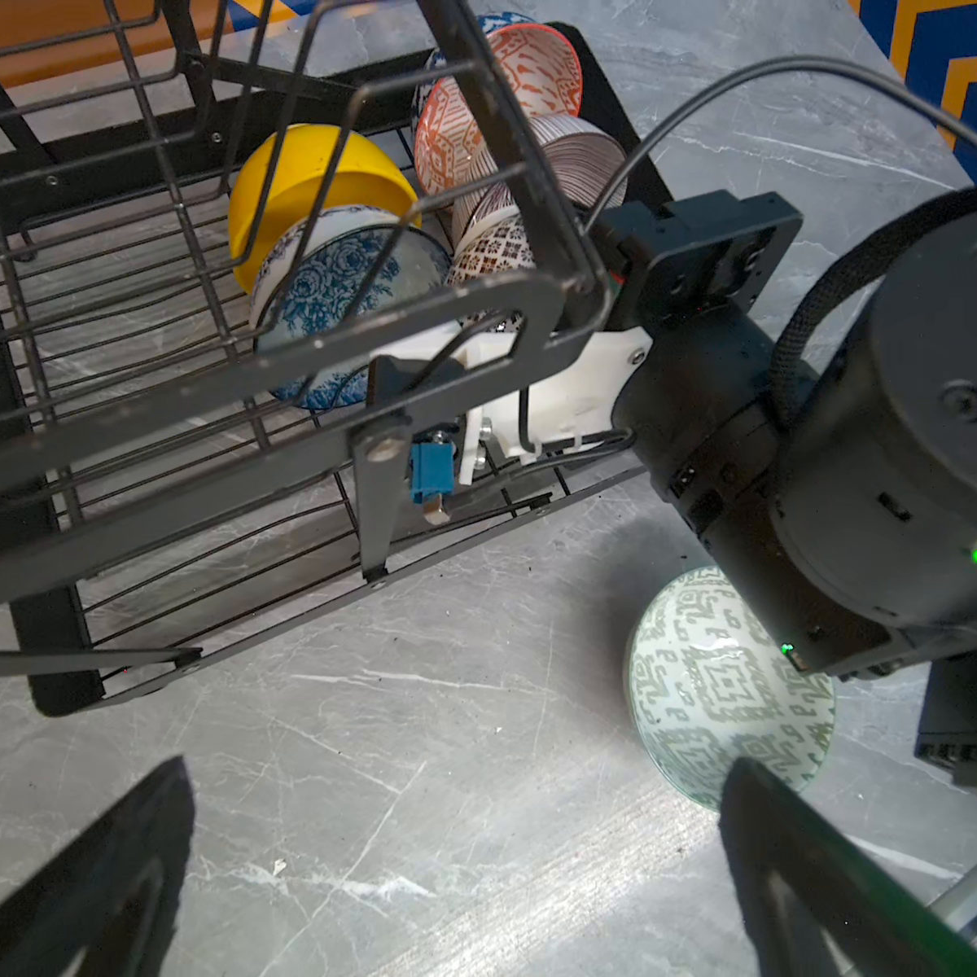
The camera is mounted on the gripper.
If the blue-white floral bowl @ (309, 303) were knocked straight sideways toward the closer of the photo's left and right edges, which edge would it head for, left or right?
left
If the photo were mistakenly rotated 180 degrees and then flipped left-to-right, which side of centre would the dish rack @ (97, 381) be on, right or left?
left
